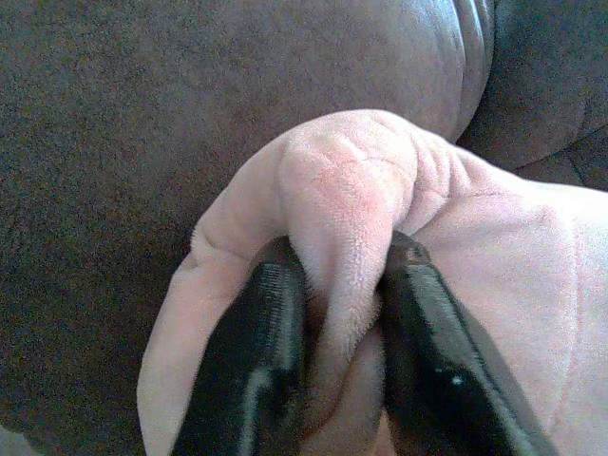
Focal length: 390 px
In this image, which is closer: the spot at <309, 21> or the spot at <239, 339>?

the spot at <239, 339>

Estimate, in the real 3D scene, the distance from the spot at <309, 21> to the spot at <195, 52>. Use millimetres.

~62 mm

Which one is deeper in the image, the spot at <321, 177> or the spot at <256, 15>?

the spot at <256, 15>

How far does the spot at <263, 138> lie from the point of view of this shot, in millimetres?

~149 mm

